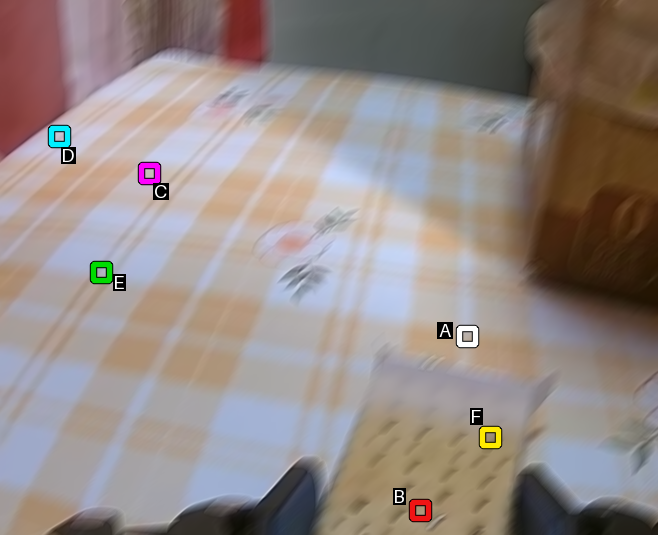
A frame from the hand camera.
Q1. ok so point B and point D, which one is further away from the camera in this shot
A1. Point D is farther.

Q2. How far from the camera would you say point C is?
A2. Point C sits about 32.1cm away.

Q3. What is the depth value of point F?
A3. Its depth is about 14.6cm.

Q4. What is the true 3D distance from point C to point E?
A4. The distance is about 9.1cm.

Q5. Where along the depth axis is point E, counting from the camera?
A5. The camera is 24.6cm from point E.

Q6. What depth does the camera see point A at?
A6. Somewhere near 22.0cm.

